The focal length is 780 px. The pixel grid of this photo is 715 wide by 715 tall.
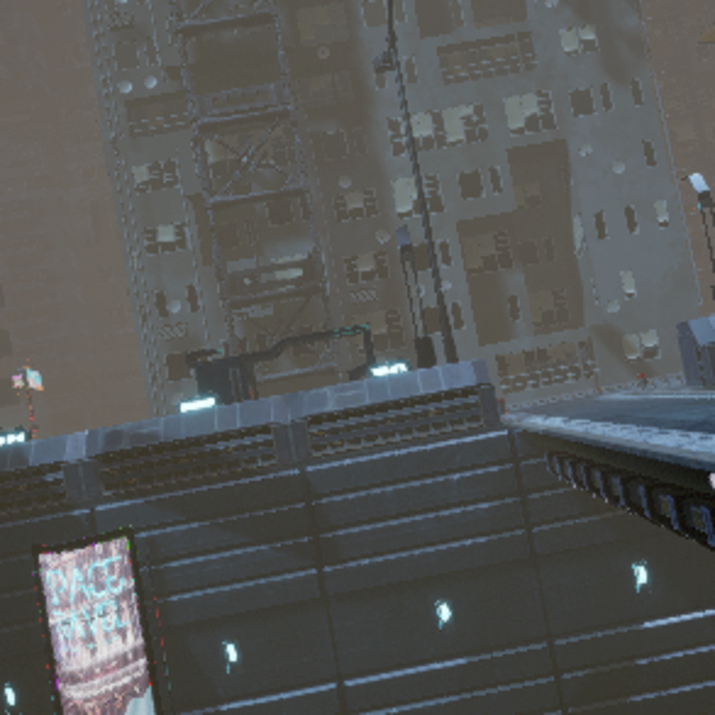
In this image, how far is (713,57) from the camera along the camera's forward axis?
197ft

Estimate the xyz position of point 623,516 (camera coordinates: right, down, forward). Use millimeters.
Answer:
(7544, 4466, 21677)

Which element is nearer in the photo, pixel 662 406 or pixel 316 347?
pixel 662 406

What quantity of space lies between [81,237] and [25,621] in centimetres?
5383

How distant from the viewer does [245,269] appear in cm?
3431

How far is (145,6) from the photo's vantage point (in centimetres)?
3768

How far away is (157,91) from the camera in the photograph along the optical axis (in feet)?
123

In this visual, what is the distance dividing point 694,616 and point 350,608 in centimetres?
966

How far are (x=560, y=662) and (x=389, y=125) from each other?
25337mm

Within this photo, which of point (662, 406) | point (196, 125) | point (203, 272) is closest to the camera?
point (662, 406)

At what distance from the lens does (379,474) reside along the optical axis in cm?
2199

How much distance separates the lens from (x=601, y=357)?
36.1 meters

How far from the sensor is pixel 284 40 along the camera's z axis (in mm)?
35830

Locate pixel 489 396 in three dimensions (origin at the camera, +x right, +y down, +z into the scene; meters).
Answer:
(3.85, 1.12, 22.32)

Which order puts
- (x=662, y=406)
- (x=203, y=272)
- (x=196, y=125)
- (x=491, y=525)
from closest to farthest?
(x=662, y=406), (x=491, y=525), (x=196, y=125), (x=203, y=272)

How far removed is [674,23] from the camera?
201 ft

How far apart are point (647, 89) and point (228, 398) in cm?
2571

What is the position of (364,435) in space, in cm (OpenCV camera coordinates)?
(27, 223, 2240)

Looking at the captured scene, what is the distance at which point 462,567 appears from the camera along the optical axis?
21.8m

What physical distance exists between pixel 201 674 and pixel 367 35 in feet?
95.1

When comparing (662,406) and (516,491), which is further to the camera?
(516,491)

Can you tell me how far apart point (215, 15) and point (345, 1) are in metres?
6.22

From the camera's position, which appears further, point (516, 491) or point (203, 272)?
point (203, 272)
